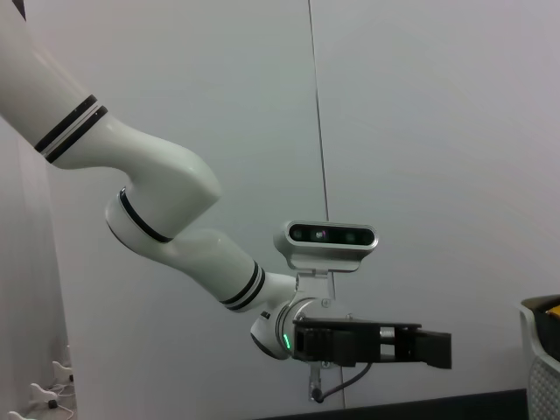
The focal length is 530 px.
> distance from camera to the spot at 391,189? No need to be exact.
80 centimetres
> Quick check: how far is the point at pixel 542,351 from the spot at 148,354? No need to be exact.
53 centimetres
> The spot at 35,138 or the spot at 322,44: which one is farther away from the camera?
the spot at 322,44
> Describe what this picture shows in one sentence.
A white robot arm with black stripes, carrying a silver camera and a black gripper at its end, reaches in front of a plain light grey wall, with part of a light-coloured bin-like container at the right edge.
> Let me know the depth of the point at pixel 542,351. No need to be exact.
53 centimetres
